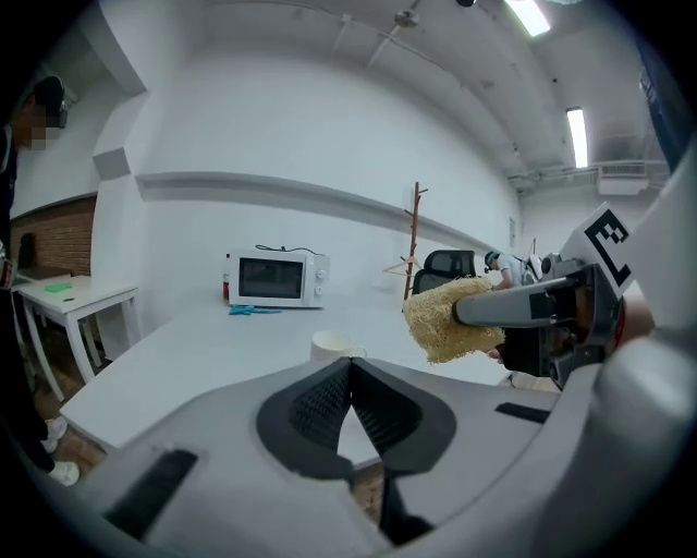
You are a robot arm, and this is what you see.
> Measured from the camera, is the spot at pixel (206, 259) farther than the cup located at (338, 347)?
Yes
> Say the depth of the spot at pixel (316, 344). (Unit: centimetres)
28.0 cm
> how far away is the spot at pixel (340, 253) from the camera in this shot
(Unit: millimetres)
1226 mm
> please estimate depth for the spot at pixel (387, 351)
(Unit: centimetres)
43.2 cm
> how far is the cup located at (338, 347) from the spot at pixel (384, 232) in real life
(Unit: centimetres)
121.0 cm
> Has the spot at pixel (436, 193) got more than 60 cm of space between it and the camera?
Yes
